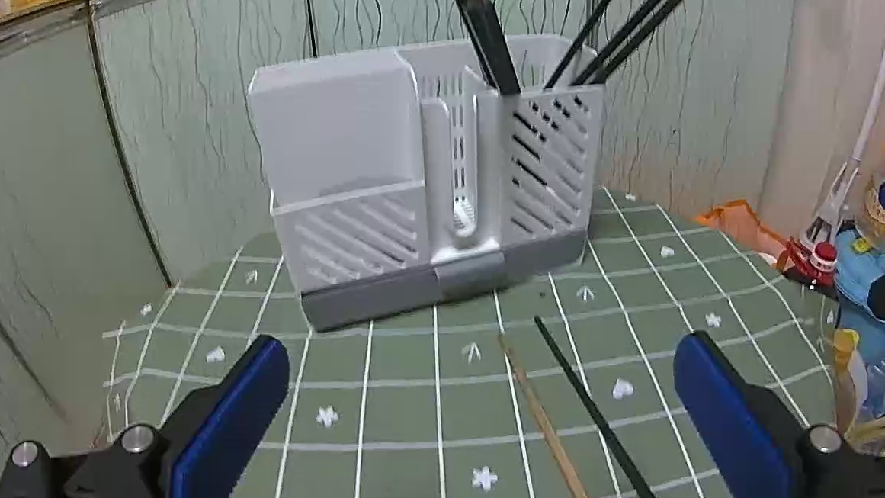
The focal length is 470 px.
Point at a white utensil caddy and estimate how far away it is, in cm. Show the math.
Location: (421, 187)
Edges: (271, 203), (600, 134)
Size in the image = √((600 - 271)² + (203 - 134)²) = 336 px
Real size ≈ 24.0 cm
Distance from the camera = focal length · real size / size in the image = 470 · 24.0 / 336 = 33.6 cm
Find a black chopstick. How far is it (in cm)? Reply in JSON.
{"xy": [628, 466], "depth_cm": 23.4}
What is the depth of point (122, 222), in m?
0.738
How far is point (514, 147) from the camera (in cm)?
31.7
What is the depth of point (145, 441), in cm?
6.1
